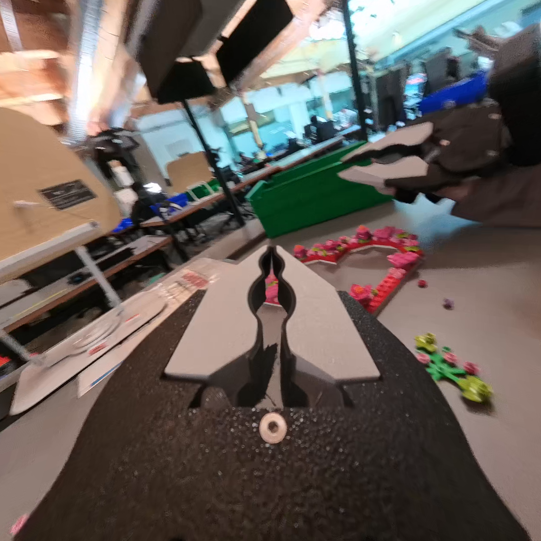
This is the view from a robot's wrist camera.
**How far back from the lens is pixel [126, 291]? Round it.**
That's 291 cm.

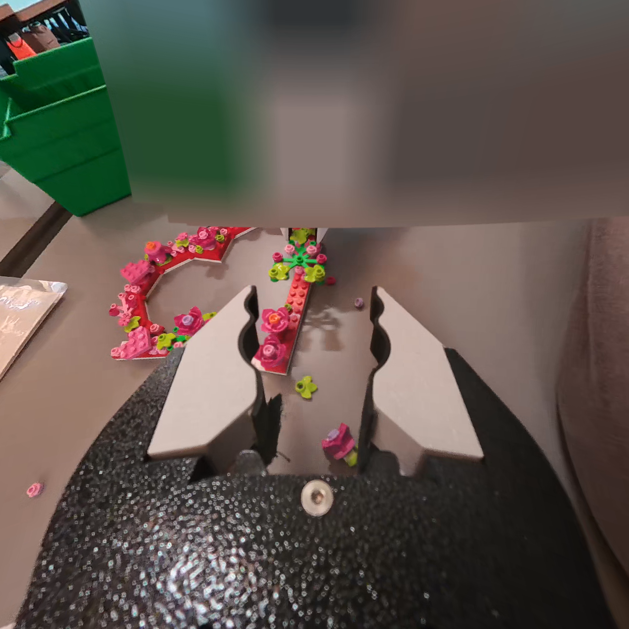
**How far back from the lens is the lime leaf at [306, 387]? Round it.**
That's 19 cm.

